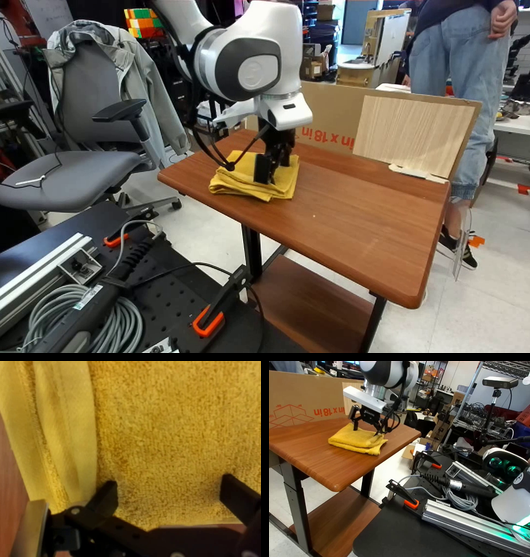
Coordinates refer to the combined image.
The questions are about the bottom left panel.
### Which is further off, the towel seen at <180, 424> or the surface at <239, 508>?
the towel seen at <180, 424>

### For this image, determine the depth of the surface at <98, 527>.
9.3 cm

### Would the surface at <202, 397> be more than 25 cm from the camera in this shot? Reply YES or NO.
NO

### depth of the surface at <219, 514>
9.4 cm

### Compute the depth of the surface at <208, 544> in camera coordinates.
8.5 cm

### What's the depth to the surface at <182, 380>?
13.2 cm

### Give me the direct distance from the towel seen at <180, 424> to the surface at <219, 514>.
6.7 cm

